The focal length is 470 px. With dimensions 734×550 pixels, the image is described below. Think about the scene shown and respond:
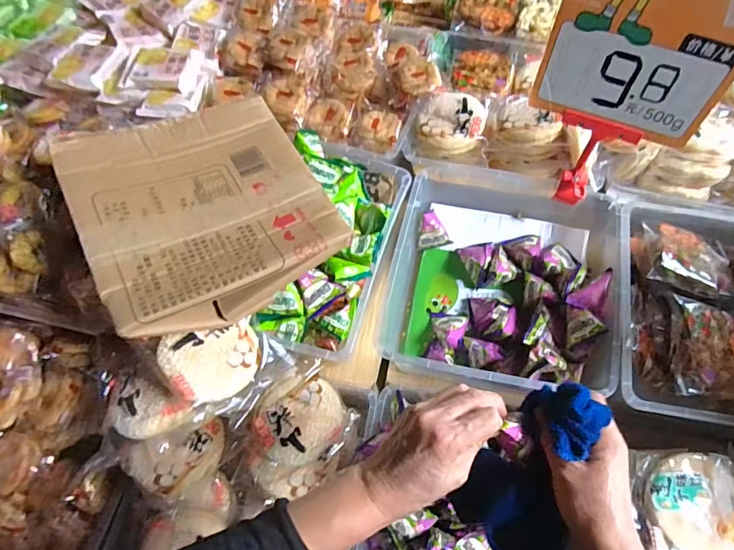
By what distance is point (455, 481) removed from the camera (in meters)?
0.371

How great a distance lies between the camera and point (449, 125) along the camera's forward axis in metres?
0.706

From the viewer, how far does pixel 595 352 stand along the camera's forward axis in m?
0.600

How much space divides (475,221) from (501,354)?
22.2 centimetres

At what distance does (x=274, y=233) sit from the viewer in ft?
1.857

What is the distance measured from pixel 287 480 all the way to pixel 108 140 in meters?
0.464

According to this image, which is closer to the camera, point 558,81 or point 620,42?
point 620,42

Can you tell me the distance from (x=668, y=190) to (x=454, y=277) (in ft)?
1.133

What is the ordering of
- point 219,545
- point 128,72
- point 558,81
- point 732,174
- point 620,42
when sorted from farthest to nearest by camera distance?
point 128,72
point 732,174
point 558,81
point 620,42
point 219,545

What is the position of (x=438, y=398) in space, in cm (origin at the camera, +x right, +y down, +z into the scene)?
(6.3, 10.6, 39.3)

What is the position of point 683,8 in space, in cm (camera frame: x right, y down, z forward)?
(31.0, -26.0, 43.1)

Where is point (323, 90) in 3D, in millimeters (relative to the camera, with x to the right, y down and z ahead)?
(-62, -288, 772)

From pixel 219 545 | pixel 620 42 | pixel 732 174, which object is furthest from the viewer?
pixel 732 174

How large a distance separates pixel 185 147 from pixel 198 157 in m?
0.023

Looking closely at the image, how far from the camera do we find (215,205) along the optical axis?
1.970 feet

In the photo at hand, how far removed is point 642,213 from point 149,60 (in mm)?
743

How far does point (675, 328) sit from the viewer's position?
523 millimetres

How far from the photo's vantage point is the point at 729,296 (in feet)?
1.773

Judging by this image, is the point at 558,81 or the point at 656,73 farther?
the point at 558,81

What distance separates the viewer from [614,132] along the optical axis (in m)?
0.560

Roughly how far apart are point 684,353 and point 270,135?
58.0 cm

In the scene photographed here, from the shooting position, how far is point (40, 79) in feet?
2.536

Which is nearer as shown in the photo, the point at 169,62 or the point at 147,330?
the point at 147,330
